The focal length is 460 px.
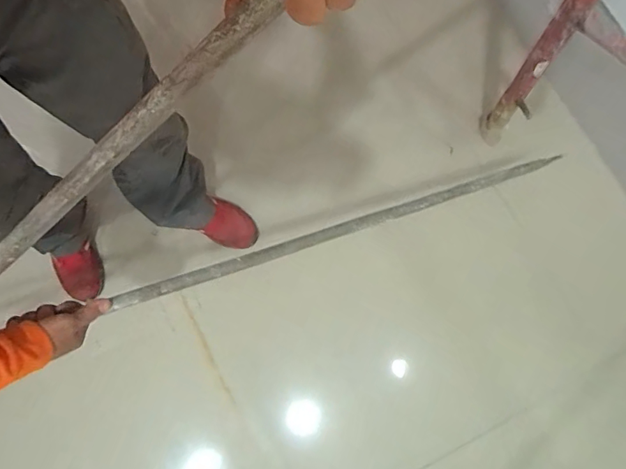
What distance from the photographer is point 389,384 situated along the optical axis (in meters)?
1.186

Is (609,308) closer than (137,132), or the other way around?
(137,132)

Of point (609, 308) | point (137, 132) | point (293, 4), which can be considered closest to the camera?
point (293, 4)

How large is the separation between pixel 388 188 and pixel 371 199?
4.8 cm

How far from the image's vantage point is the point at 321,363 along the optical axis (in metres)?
1.238

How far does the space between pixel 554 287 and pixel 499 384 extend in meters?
0.276

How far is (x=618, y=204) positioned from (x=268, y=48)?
0.955 m

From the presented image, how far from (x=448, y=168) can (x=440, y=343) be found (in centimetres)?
45.4

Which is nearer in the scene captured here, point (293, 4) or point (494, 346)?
point (293, 4)

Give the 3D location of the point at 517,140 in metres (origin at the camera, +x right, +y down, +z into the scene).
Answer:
(0.513, -0.236, 1.158)

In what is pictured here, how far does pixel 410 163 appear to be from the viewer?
3.713 ft

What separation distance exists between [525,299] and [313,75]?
78.9 centimetres

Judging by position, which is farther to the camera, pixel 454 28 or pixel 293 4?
pixel 454 28

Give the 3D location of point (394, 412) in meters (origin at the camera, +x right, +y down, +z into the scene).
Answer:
(0.202, 0.440, 1.142)

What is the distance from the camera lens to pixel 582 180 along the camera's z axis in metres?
1.127

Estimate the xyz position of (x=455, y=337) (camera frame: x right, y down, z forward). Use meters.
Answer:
(0.373, 0.269, 1.207)

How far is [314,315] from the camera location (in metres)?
1.295

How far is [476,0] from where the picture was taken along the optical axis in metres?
1.221

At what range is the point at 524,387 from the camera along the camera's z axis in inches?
44.36

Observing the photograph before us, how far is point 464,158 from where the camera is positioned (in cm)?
114.2

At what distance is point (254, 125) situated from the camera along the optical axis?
119.1cm

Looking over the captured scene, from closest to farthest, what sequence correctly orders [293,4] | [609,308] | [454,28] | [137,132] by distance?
[293,4] → [137,132] → [609,308] → [454,28]

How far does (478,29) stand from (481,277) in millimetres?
649
